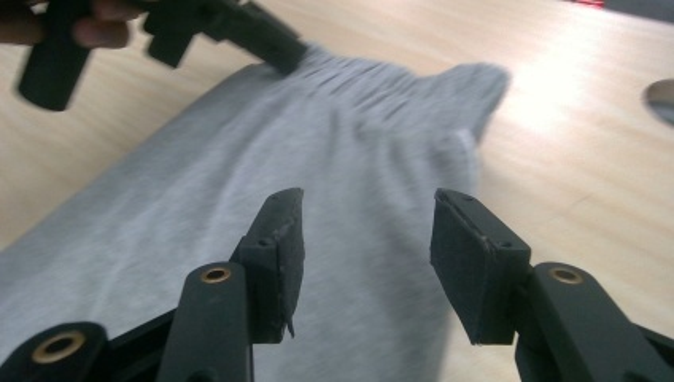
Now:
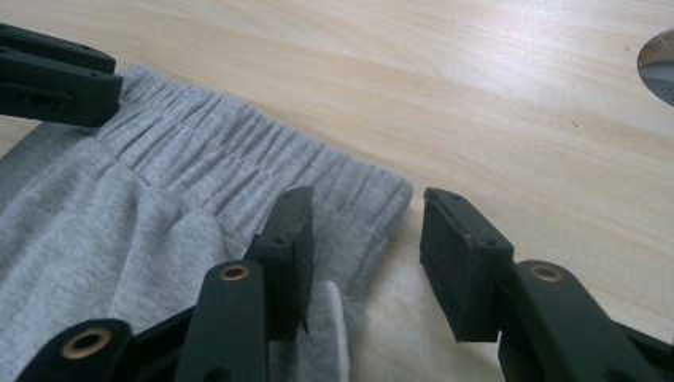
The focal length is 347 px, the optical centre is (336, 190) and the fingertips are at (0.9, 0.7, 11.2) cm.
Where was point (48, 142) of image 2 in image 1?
[251, 80]
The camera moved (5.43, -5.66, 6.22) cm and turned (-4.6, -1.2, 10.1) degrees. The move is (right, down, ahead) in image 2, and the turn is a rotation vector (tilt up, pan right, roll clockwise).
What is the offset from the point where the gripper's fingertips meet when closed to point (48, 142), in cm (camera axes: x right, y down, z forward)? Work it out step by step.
In image 1: (251, 80)
Lens distortion: small
With the camera's turn undone = (251, 80) rotated by (4.6, 1.2, -10.1) degrees = (236, 66)
Shift in x = 236 − 48 = 188 px
Pixels from centre = 236 − 336 = -100 px
Depth = (focal length × move right − pixels from centre × move ahead) / shift = (347 × 5.43 − (-100) × 6.22) / 188 = (1884.21 − (-622)) / 188 = 2506.21 / 188 = 13.3 cm
Right of the camera ≈ -11.2 cm
Down from the camera ≈ -1.9 cm
From the fingertips = (right, down, depth) − fingertips = (-11.2, -1.9, 13.3) − (0.9, 0.7, 11.2) = (-12.1, -2.6, 2.1) cm
Between the fingers? no
